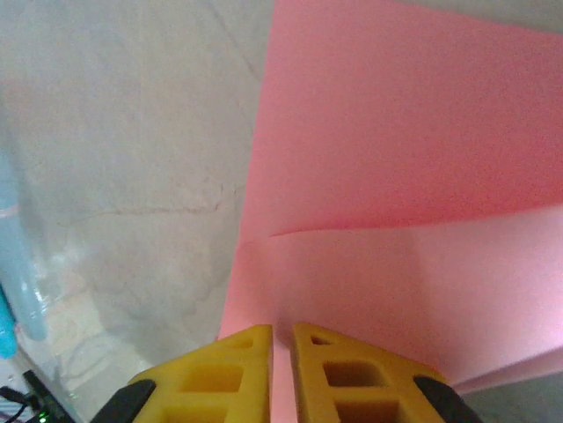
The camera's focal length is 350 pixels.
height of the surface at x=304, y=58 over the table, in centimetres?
0.0
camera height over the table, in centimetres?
5.9
